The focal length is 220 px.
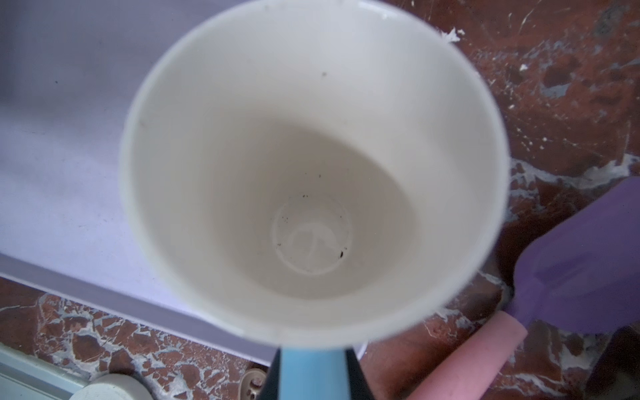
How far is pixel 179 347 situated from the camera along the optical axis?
170 mm

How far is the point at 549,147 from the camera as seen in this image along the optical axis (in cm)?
15.2

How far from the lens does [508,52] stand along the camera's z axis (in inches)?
5.96

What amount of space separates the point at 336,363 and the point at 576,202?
0.195 meters

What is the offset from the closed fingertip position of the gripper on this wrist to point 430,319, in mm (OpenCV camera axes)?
(85, 27, 65)

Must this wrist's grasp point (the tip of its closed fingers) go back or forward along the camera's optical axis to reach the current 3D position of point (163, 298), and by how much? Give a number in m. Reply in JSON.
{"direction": "forward", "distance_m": 0.072}

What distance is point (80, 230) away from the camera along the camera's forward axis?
0.168m

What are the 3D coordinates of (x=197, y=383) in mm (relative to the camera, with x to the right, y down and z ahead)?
(-86, 128, 170)

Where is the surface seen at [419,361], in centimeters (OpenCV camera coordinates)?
(7.7, 10.6, 16.0)

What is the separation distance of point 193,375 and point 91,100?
0.205 metres

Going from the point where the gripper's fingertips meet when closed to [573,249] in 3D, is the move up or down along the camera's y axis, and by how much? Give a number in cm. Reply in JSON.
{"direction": "up", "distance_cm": 2.3}

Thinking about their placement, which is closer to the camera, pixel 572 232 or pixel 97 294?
pixel 572 232

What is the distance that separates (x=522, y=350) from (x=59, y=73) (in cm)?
37.9

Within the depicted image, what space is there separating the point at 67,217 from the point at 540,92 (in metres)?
0.345

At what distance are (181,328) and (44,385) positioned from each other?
13.4cm

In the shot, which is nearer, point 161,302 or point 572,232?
point 572,232

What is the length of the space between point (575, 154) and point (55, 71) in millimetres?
369

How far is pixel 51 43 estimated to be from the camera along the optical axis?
0.542 feet

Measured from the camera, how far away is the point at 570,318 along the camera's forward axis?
0.143 meters

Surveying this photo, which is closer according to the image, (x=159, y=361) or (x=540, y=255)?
(x=540, y=255)

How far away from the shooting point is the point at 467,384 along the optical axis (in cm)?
13.6

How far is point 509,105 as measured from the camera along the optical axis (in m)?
0.152

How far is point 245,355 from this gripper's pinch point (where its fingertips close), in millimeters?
88

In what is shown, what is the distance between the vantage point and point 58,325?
0.176 m

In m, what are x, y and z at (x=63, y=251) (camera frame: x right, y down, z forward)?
(-0.186, 0.035, 0.169)
